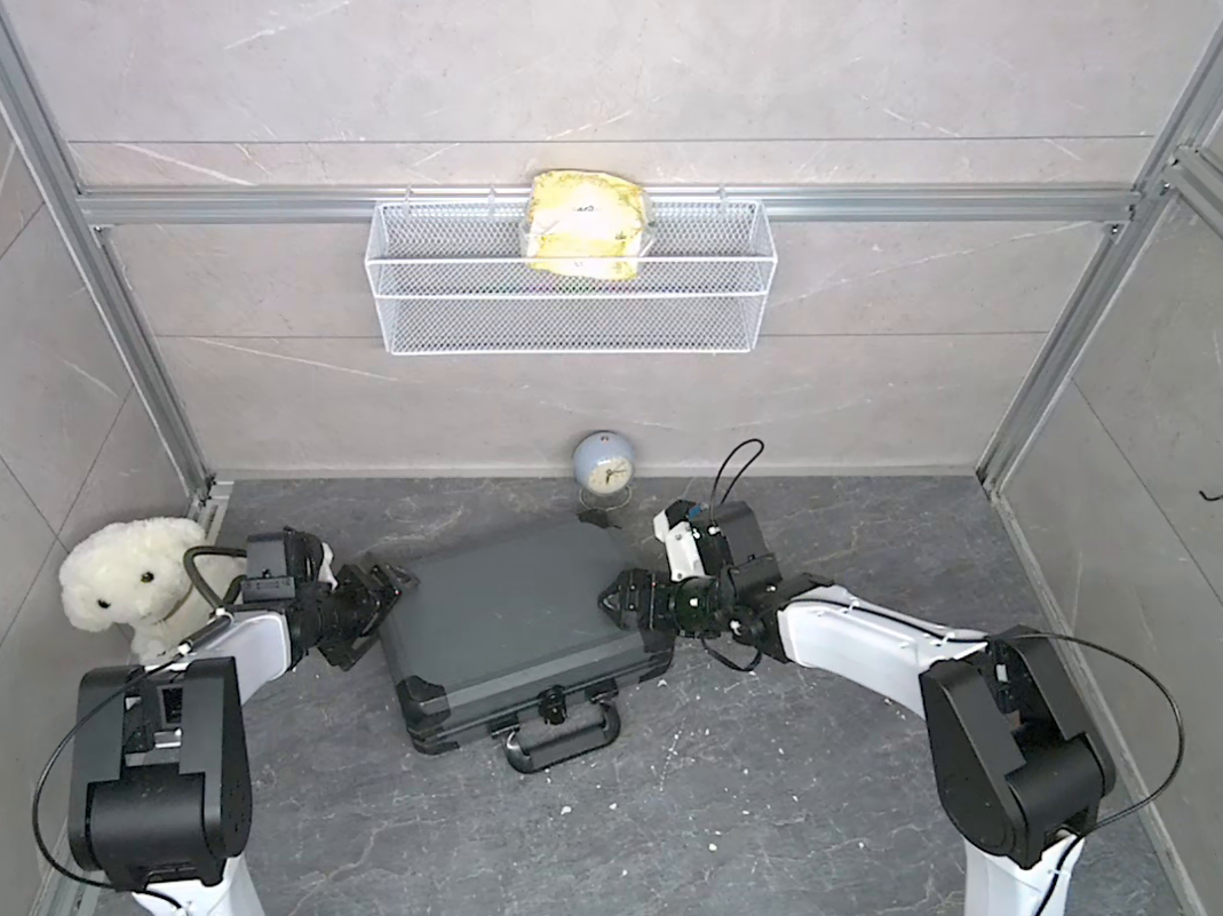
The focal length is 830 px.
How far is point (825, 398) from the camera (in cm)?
117.2
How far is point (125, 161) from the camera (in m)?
0.914
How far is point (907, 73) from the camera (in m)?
0.845
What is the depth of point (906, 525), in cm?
117.9
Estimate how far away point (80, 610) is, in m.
0.894
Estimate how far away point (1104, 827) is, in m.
0.903
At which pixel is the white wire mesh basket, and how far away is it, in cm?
(434, 284), 90.6 cm
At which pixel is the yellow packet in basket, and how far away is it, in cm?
(584, 225), 87.7 cm
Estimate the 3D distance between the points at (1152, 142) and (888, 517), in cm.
51.6
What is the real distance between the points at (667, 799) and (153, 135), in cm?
91.5
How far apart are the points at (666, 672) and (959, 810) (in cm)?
47.3
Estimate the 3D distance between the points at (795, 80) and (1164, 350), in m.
0.524
